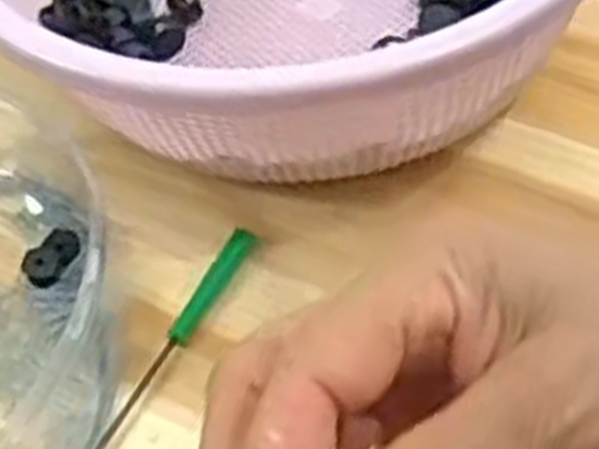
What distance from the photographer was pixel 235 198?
45.6cm

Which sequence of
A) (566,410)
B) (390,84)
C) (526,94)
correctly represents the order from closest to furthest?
(566,410) < (390,84) < (526,94)

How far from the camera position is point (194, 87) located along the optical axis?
355 mm

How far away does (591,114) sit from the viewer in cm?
46.4

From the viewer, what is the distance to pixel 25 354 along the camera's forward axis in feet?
1.38

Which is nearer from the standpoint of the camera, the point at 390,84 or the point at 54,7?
the point at 390,84

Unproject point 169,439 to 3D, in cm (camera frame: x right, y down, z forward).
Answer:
(-4.4, 7.3, 40.5)

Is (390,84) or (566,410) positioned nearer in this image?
(566,410)

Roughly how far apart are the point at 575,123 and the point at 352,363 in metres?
0.26

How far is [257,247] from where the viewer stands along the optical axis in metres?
0.44

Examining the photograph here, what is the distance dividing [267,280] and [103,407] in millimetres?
74

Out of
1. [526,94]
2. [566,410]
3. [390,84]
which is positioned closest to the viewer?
[566,410]

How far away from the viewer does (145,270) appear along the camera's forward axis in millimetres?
446

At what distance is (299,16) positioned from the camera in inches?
20.07

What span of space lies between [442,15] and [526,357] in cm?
28.5

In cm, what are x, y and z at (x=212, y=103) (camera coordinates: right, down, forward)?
(-2.7, -3.8, 35.7)

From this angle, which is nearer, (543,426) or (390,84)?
(543,426)

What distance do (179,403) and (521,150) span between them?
164mm

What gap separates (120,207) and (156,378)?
8.0 centimetres

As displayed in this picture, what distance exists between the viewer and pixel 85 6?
1.639 feet

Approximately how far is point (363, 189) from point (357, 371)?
0.22m

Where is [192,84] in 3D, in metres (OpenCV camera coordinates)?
(-0.033, -0.043, 0.356)

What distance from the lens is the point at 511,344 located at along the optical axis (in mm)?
238
